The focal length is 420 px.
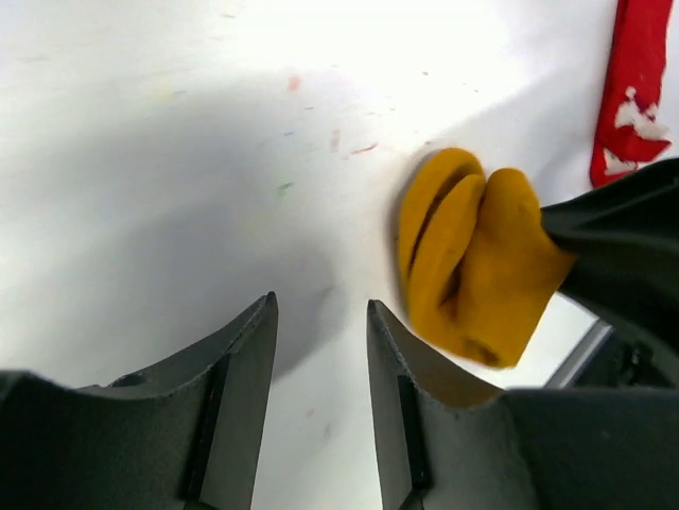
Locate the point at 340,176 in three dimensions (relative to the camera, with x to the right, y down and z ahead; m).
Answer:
(0.001, -0.034, 0.173)

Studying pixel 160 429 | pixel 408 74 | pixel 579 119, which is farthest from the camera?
pixel 579 119

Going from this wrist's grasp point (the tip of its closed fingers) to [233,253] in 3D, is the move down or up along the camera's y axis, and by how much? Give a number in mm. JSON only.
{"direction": "up", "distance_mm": 19}

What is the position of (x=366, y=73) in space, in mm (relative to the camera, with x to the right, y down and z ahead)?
(12, -78, 175)

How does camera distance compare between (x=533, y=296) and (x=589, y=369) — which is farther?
(x=589, y=369)

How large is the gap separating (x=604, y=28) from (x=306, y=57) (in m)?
0.262

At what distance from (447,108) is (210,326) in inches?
6.04

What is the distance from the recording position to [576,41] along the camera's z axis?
0.905 ft

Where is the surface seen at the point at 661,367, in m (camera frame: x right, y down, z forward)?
(0.131, 0.044, 0.166)

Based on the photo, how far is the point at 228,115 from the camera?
14.2cm

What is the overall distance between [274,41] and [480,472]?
151 mm

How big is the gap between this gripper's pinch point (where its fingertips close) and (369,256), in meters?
0.047

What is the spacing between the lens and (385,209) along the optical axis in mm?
191

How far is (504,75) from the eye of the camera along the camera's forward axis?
0.764ft

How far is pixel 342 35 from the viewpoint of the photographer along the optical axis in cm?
16.6

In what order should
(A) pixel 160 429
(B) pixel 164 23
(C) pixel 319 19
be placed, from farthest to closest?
1. (C) pixel 319 19
2. (B) pixel 164 23
3. (A) pixel 160 429

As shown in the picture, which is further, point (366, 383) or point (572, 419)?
point (366, 383)

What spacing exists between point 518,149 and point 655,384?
10.54 inches

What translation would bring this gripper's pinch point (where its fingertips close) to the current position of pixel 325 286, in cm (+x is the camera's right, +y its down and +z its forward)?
(0.1, -0.6, 2.6)

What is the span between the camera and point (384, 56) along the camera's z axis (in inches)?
7.09

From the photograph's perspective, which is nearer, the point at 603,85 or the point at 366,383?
the point at 366,383

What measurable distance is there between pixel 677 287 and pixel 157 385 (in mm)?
167

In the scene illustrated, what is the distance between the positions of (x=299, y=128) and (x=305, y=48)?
0.030 metres

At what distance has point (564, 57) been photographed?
0.269m

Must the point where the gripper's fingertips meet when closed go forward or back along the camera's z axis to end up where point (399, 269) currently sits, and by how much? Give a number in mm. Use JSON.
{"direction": "forward", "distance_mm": 50}

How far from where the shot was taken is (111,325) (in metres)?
0.128

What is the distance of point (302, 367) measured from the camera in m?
0.173
